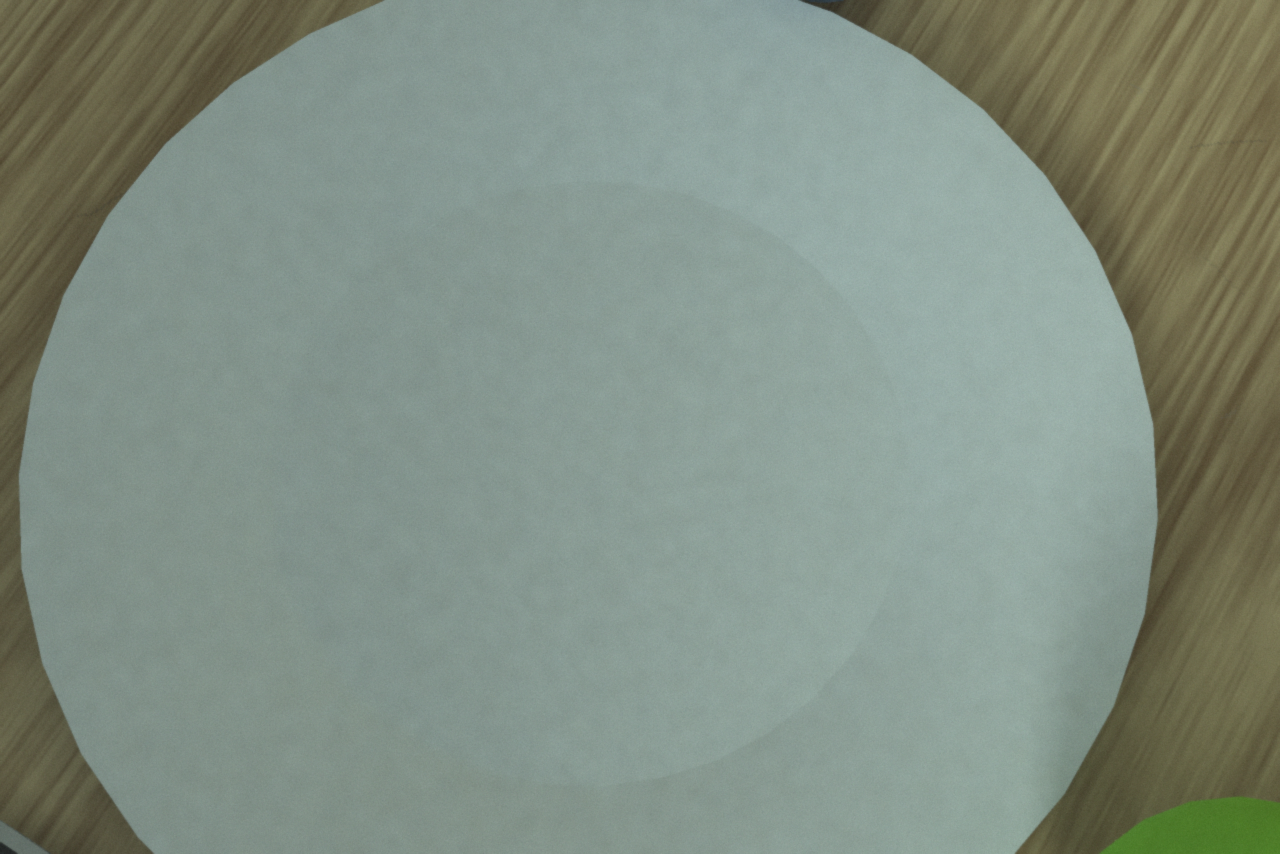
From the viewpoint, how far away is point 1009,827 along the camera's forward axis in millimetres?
434

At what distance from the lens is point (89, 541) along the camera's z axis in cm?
45.9

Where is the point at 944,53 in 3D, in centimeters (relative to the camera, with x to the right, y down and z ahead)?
(7.8, -9.5, 51.9)

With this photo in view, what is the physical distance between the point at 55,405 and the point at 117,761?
86mm

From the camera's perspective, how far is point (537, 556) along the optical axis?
0.468 m

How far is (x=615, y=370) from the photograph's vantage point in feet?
1.588

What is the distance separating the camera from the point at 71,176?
1.663 feet

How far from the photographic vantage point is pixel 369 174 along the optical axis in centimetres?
49.6

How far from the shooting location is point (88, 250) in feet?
1.640

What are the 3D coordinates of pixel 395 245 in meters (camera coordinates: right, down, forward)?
(-0.060, -0.044, 0.496)

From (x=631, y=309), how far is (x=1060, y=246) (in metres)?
0.103

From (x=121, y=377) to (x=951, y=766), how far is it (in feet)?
0.688

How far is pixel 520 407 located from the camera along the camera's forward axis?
481mm

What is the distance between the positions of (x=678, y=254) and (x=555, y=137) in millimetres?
43

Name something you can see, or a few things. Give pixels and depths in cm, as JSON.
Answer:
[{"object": "plate", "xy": [588, 451], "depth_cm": 47.7}]

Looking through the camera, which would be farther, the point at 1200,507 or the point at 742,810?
the point at 1200,507

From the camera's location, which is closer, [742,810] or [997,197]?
[742,810]
